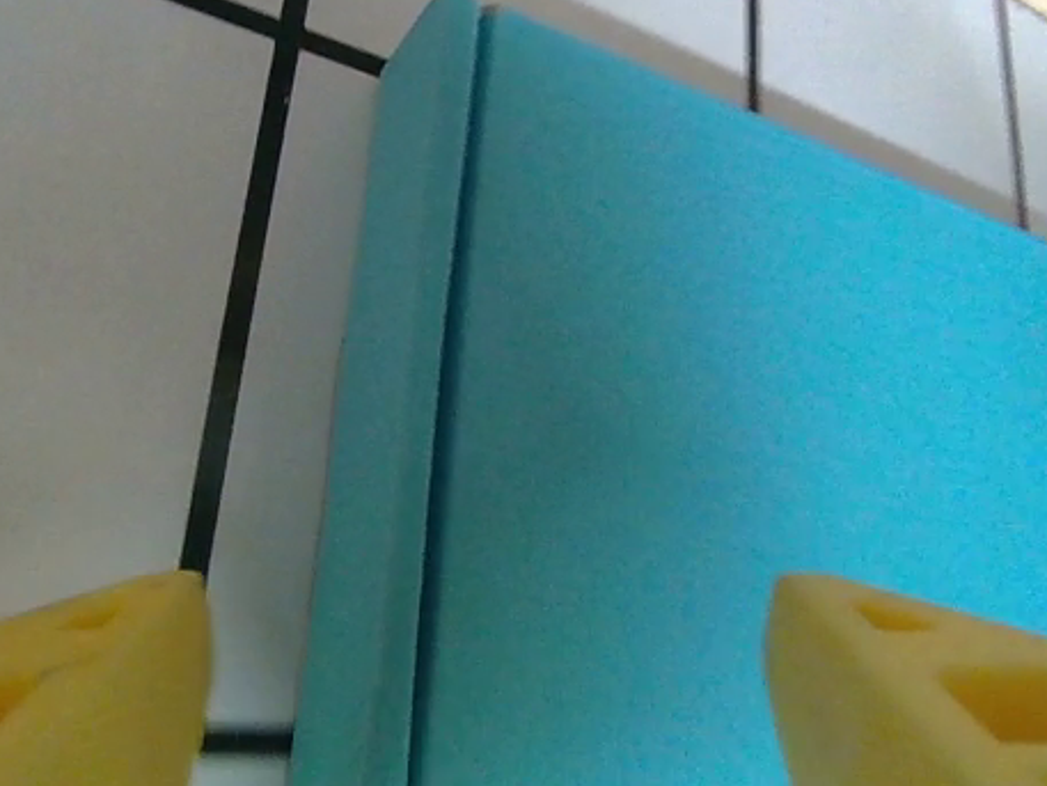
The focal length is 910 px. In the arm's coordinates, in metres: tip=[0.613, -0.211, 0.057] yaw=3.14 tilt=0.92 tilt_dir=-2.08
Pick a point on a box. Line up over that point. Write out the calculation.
Box: at (775, 489)
Going straight down, the gripper lands at: (438, 613)
Error right in the image ≈ 0.058 m
Error up in the image ≈ 0.016 m
Image right, in the arm's axes = (cos(yaw), sin(yaw)) = (cos(3.14), sin(3.14)) = (-1.000, 0.002)
Image up, in the arm's axes = (-sin(yaw), cos(yaw)) = (-0.002, -1.000)
Move = error right · image right + error up · image up = 0.058 · (-1.000, 0.002) + 0.016 · (-0.002, -1.000) = (-0.058, -0.016) m
Target = tip + move = (0.613, -0.211) + (-0.058, -0.016) = (0.555, -0.227) m
Length of the move = √((-0.058)² + (-0.016)²) = 0.060 m
Lined up to begin with (within 0.02 m)? 0.060 ≥ 0.02, so no
